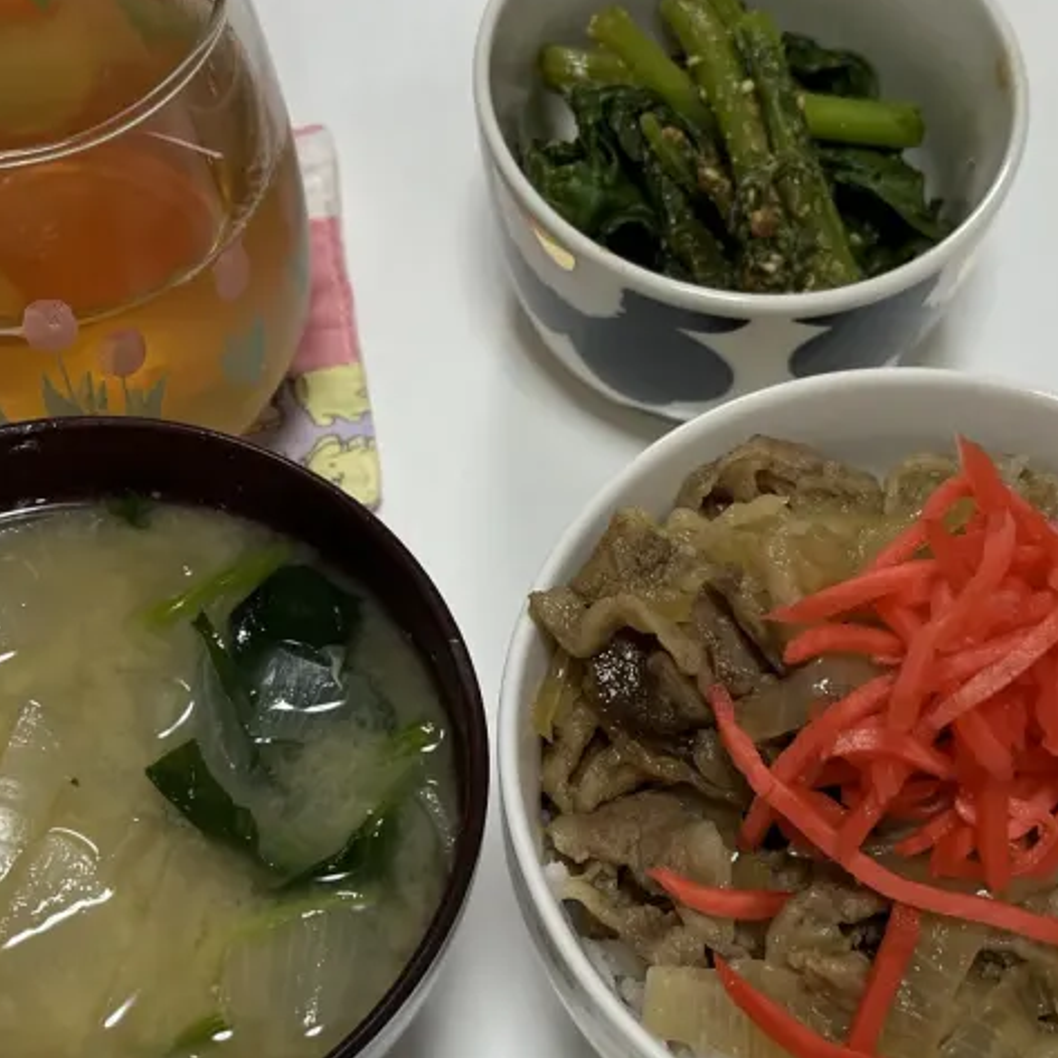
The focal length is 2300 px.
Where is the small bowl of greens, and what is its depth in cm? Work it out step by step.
Pixel: (739, 133)
Edges: (502, 240), (1003, 21)
Size in pixels = √((1003 − 502)² + (240 − 21)²) = 547 px
Real size ≈ 9.3 cm
Distance from the camera = focal length × real size ÷ size in pixels = 2300 × 9.3 ÷ 547 = 39.1 cm
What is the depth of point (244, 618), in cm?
34.3
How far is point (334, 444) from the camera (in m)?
0.395
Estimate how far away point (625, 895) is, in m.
0.321
